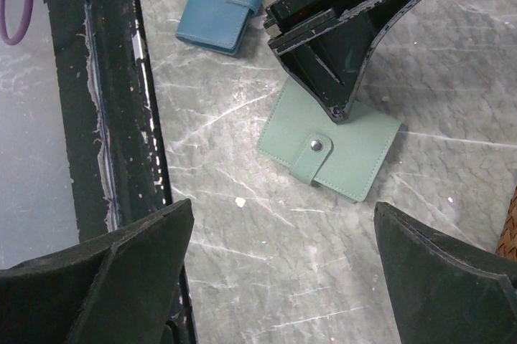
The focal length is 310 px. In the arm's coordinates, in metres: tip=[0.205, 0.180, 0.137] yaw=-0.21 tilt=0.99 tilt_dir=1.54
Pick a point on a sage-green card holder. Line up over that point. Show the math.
Sage-green card holder: pixel (342, 150)
Spot straight below the gripper: (327, 205)
Error right in the image ≈ 0.016 m
Error up in the image ≈ 0.045 m
Image right, in the arm's axes = (cos(yaw), sin(yaw)) = (cos(-0.21), sin(-0.21)) = (0.978, -0.208)
Image up, in the arm's axes = (-sin(yaw), cos(yaw)) = (0.208, 0.978)
Move = error right * image right + error up * image up = 0.016 * (0.978, -0.208) + 0.045 * (0.208, 0.978) = (0.025, 0.041) m
Target = tip + move = (0.205, 0.180) + (0.025, 0.041) = (0.230, 0.221) m
Distance to move = sqrt(0.025^2 + 0.041^2) = 0.048 m
Lined up already (within 0.02 m)? 0.048 >= 0.02, so no
